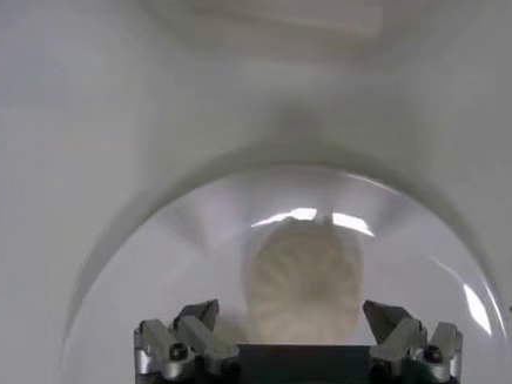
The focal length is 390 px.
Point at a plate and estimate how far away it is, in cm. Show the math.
Pixel: (201, 254)
Opposite edges: (85, 298), (497, 298)
Size in the image = 497 - 85 = 412 px
Actual size: about 28.9 cm
Distance = focal length * actual size / size in the image = 390 * 28.9 / 412 = 27.4 cm
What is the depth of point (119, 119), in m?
0.268
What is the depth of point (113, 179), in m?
0.267
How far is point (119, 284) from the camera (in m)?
0.247
